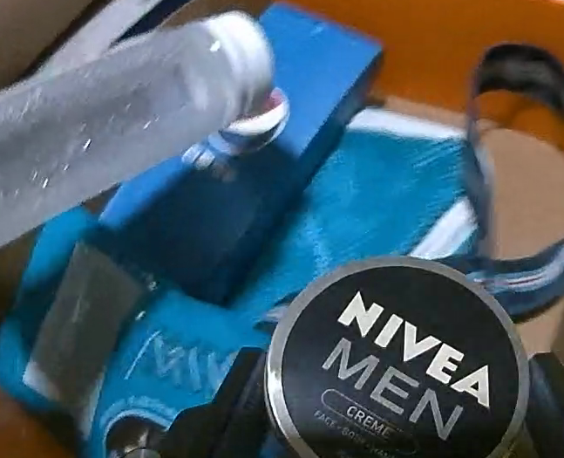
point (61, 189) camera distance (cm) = 14.5
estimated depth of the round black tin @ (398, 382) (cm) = 10.7
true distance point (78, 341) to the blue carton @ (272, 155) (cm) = 13.0
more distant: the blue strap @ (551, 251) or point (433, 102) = point (433, 102)
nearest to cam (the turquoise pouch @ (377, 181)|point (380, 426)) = point (380, 426)
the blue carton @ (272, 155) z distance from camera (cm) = 26.4
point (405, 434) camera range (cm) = 10.1
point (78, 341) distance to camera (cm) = 23.2
